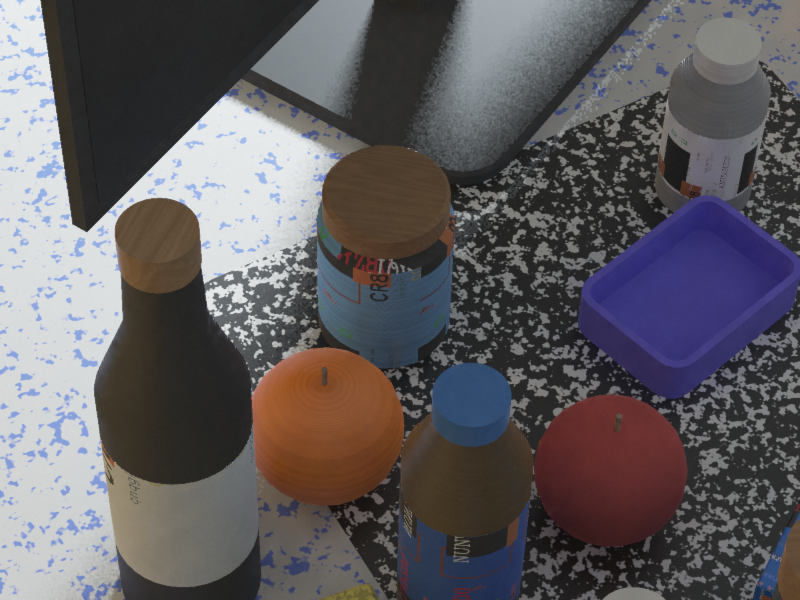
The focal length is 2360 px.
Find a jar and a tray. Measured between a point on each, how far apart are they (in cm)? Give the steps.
Jar: at (385, 255), depth ≈ 101.2 cm
Tray: at (688, 296), depth ≈ 110.5 cm
Offset in the image plane ≈ 14.3 cm
Depth offset = 110.5 − 101.2 = 9.3 cm
Total distance = √(offset in the image plane² + depth offset²) = √(14.3² + 9.3²) = 17.1 cm
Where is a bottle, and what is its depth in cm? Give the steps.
Position in the image: (464, 493)
Edge pixels: (400, 480), (531, 484)
Apparent size = √((531 − 400)² + (484 − 480)²) = 131 px
Actual size ≈ 5.1 cm
Depth = focal length × actual size / apparent size = 2360 × 5.1 / 131 = 91.9 cm
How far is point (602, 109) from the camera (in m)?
1.18
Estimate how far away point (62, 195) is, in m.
1.14
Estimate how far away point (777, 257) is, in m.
1.10
